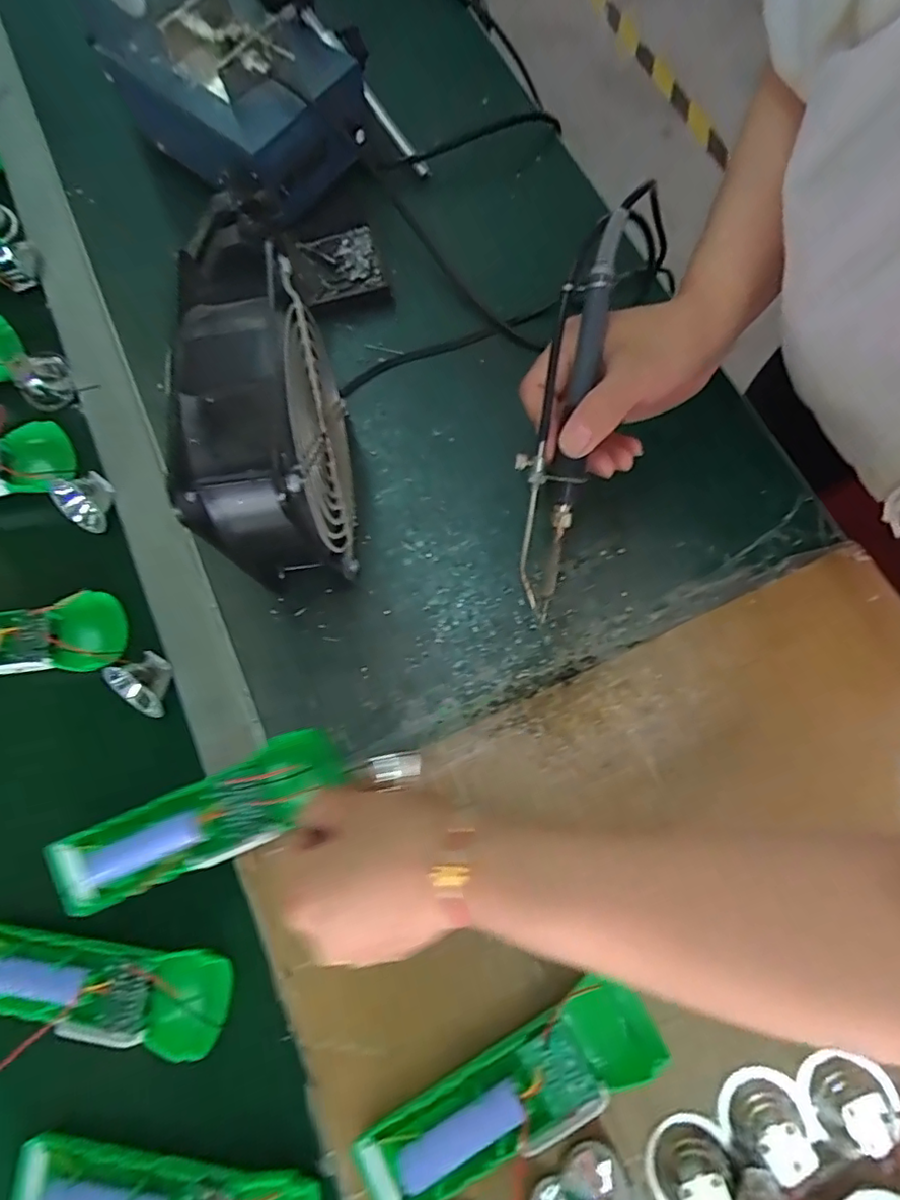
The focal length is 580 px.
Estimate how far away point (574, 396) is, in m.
0.30
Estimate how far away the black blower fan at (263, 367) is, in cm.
33.3
